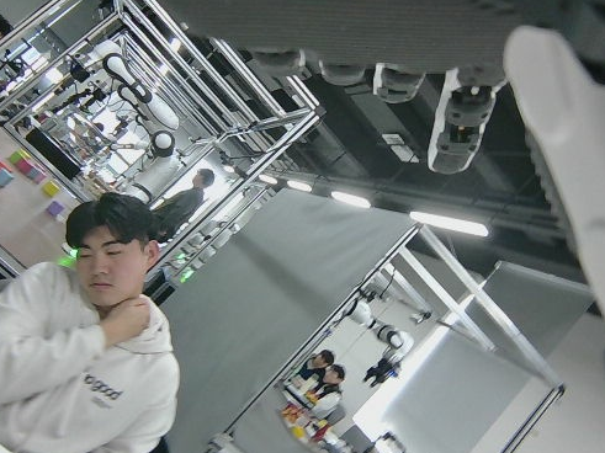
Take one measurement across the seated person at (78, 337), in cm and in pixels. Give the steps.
Physical span ≈ 53.0 cm
Endpoints: (15, 278), (172, 424)
Apparent span = √((172 - 15)² + (424 - 278)²) = 214 px
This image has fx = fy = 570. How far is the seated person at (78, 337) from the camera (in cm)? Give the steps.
Depth = focal length · physical span / apparent span = 570 · 53.0 / 214 = 141.2 cm
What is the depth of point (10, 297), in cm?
128.8
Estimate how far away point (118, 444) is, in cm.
133.8
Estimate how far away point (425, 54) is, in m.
0.103
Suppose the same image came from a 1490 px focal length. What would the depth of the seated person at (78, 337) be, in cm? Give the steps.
Depth = focal length · physical span / apparent span = 1490 · 53.0 / 214 = 369.0 cm
